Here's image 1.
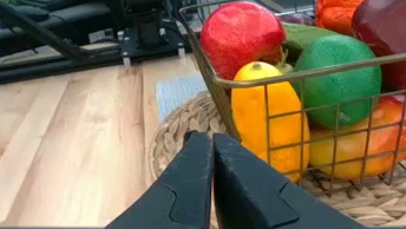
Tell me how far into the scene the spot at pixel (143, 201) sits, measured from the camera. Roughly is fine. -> 3 in
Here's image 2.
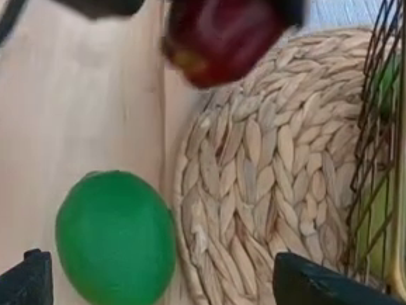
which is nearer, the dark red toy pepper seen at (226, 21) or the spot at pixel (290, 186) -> The dark red toy pepper seen at (226, 21)
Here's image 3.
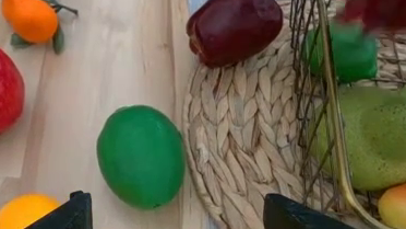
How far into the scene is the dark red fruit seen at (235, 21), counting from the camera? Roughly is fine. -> 13 in
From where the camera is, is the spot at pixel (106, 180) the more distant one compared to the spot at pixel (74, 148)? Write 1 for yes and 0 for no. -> 0
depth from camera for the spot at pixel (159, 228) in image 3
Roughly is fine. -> 11 in
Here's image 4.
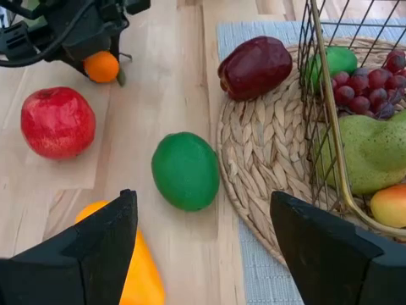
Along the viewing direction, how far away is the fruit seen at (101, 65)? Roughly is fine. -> 14 in
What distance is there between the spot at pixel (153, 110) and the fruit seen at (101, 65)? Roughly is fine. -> 3 in
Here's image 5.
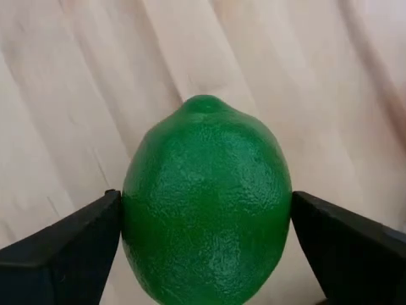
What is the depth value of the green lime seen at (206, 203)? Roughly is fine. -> 3 in
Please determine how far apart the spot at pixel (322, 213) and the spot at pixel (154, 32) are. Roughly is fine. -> 6 in
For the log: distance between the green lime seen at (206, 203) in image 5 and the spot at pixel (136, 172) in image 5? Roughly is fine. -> 1 in
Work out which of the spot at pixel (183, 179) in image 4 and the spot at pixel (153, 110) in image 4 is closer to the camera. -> The spot at pixel (183, 179) in image 4
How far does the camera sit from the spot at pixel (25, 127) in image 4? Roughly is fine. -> 11 in
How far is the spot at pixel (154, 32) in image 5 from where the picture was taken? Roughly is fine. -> 7 in
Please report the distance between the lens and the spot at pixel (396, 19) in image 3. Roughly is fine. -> 10 in
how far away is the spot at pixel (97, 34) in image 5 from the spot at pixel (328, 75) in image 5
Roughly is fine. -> 6 in
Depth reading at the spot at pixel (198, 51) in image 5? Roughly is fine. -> 7 in
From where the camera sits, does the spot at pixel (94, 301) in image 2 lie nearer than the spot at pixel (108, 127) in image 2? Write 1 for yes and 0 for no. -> 1
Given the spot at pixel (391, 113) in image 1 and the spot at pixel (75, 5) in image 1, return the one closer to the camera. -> The spot at pixel (391, 113) in image 1
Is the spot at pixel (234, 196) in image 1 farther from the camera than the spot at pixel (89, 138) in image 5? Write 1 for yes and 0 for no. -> 0
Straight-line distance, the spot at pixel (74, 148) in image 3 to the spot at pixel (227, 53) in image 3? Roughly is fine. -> 6 in
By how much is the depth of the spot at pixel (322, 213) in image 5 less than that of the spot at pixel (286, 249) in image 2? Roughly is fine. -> 8 in
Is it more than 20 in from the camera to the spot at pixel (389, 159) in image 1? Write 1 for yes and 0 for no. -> 0
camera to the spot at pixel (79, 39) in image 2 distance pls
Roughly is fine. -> 15 in
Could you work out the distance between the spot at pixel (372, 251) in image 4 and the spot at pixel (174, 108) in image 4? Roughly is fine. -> 13 in
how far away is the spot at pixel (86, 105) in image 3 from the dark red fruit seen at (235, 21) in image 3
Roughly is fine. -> 6 in
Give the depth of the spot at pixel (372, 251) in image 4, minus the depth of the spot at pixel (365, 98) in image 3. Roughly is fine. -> -8 in
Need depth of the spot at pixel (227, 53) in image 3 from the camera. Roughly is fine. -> 13 in
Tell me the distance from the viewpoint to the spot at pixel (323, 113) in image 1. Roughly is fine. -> 12 in
